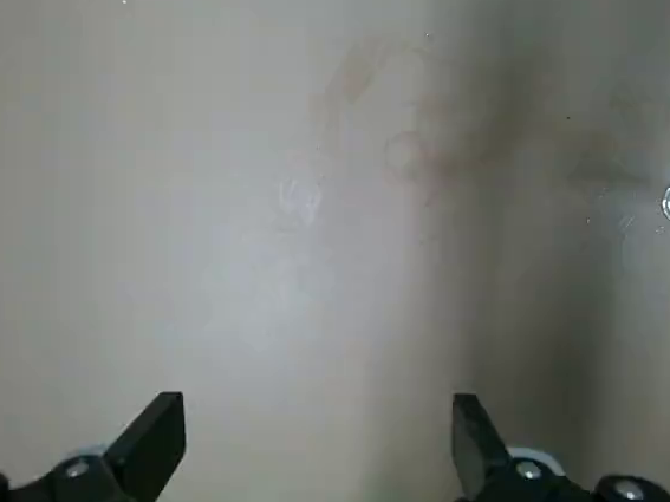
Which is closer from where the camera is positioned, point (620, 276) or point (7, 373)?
point (620, 276)

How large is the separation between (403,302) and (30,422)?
0.57m

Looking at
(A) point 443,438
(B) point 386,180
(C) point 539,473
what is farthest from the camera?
(A) point 443,438

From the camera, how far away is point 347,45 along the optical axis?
53.6 cm

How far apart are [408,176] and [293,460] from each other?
43.1cm

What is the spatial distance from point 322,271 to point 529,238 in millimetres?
266

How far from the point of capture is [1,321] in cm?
64.5

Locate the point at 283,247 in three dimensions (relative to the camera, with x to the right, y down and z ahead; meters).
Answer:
(-0.067, -0.005, 0.593)

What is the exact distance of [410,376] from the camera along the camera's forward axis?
618mm

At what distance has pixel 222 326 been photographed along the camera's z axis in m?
0.62

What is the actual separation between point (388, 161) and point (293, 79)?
0.15 meters

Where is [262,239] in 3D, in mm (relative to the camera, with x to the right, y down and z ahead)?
(-92, -15, 593)

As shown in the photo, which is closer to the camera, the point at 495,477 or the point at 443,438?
the point at 495,477

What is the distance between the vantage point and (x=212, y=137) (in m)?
0.57

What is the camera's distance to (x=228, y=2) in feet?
1.76

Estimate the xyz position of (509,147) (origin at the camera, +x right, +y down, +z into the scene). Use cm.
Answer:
(21.1, -12.5, 54.6)

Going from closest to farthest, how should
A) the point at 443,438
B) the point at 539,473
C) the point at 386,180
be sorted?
1. the point at 539,473
2. the point at 386,180
3. the point at 443,438

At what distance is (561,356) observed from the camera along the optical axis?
1.958 feet

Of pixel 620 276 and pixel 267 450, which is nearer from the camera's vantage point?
pixel 620 276

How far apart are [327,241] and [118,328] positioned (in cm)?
31.6

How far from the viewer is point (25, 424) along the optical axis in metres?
0.68

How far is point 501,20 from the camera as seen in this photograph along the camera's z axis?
1.699 feet

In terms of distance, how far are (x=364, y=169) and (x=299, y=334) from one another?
0.770 feet
